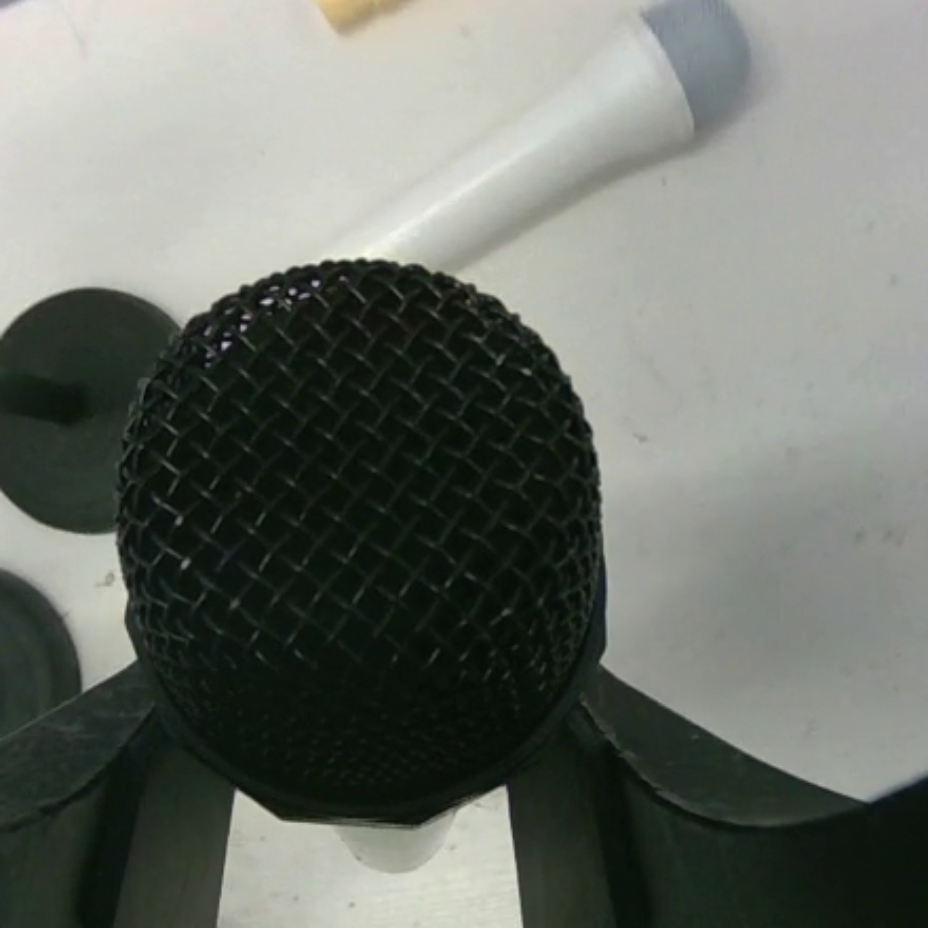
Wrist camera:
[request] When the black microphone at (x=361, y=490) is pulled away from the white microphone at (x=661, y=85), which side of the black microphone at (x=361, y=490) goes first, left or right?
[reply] left
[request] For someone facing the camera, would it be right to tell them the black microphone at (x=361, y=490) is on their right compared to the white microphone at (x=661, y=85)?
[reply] yes
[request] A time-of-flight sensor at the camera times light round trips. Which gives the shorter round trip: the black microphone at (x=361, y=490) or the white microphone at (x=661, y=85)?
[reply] the black microphone
